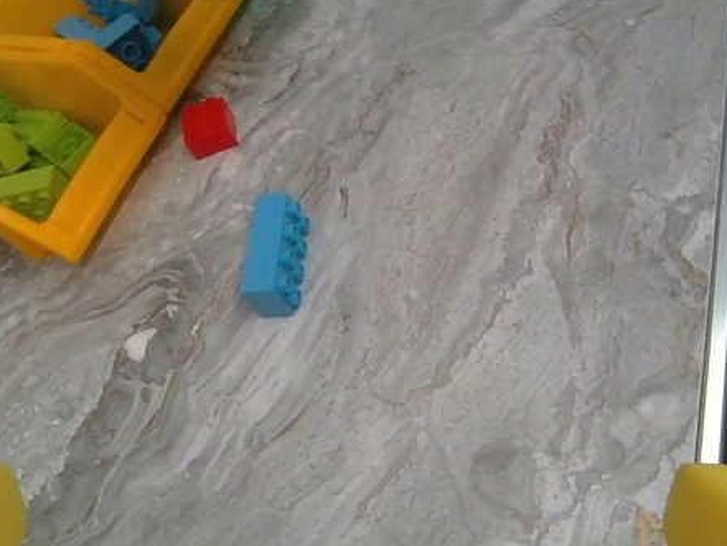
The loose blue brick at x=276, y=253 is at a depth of 34 cm.
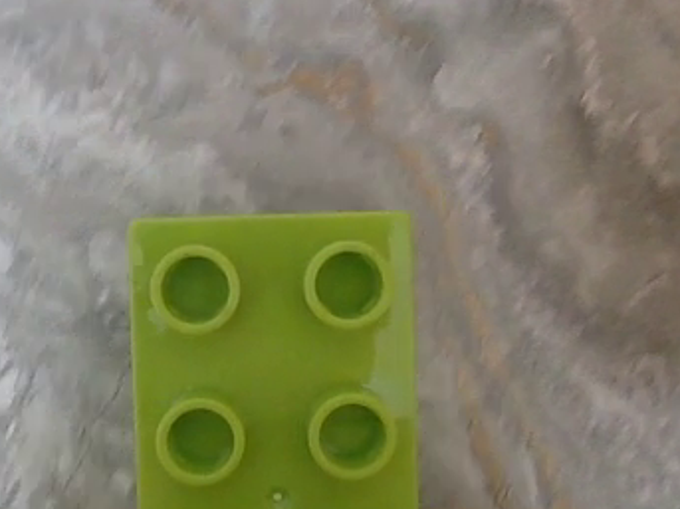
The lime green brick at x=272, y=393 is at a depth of 8 cm.
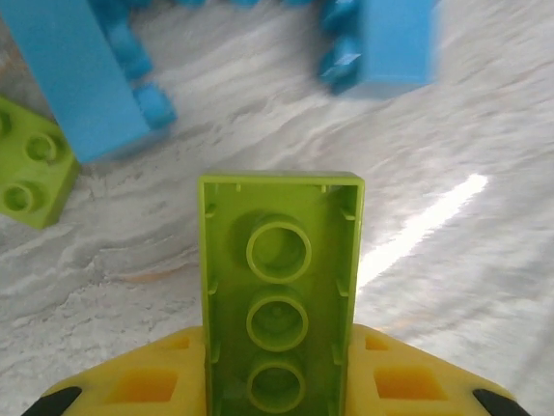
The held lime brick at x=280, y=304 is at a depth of 8 cm.
